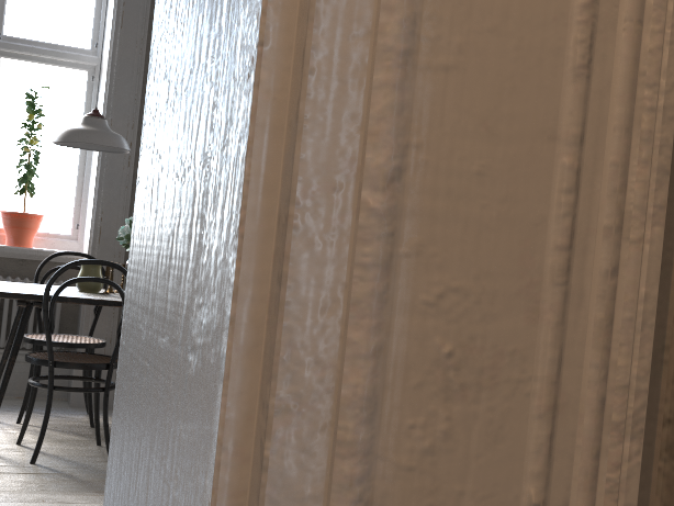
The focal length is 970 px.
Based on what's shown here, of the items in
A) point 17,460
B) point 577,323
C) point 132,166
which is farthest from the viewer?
point 132,166

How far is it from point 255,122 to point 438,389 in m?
0.15

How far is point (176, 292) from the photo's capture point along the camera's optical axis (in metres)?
0.58

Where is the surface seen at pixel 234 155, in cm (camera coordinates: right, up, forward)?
(-5, 5, 47)

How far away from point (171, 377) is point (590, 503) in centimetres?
24

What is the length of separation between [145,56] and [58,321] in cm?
167

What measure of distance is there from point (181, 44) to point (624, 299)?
0.34 m

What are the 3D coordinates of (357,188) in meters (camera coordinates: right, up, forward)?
(0.01, 0.03, 0.44)

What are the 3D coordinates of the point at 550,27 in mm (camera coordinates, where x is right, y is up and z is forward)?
(103, 109, 467)

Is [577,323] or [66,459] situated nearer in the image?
[577,323]

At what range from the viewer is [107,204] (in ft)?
19.1

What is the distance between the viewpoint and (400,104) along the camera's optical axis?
0.44 m

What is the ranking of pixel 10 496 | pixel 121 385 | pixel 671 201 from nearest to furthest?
1. pixel 671 201
2. pixel 121 385
3. pixel 10 496

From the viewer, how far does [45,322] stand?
14.1 ft

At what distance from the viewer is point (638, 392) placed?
48 cm

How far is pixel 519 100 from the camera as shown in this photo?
1.52 ft

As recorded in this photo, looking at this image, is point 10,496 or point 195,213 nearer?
point 195,213

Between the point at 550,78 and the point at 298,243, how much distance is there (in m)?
0.15

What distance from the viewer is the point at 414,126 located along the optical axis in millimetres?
444

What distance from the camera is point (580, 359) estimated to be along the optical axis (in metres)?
0.48

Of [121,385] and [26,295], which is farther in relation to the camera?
[26,295]

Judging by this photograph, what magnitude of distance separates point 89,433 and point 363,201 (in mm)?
4902

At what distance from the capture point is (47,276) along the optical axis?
554cm
